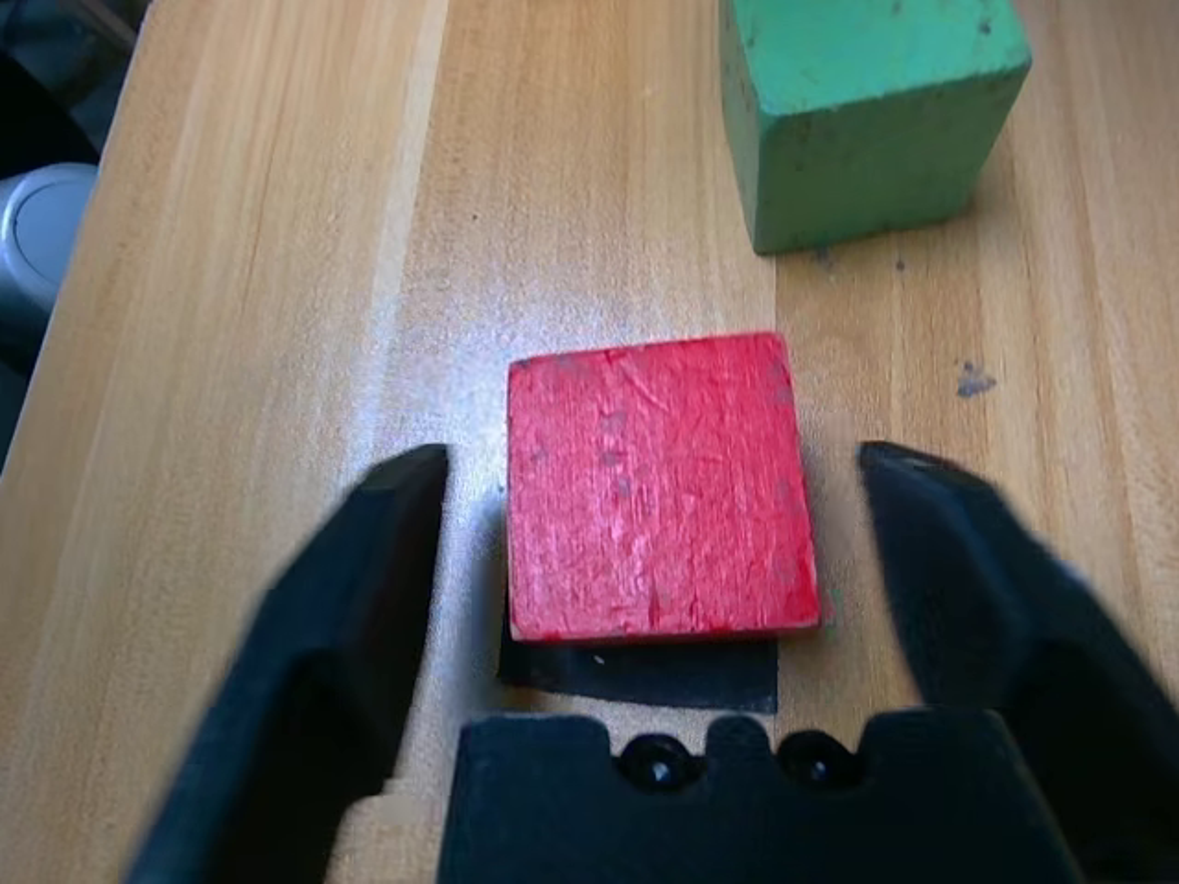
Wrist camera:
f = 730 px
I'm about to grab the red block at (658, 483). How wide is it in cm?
4.1 centimeters wide.
